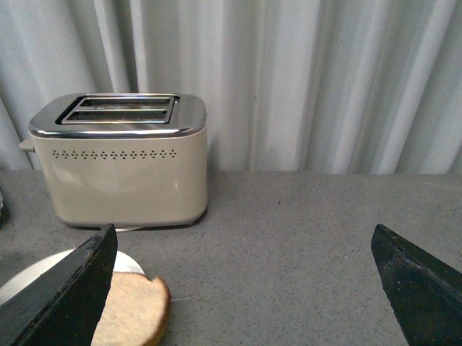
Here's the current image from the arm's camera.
the toaster depth along approach from the gripper tips: 0.296 m
distance from fingertips to the bread: 0.290 m
the toaster side relative to gripper (left/right): left
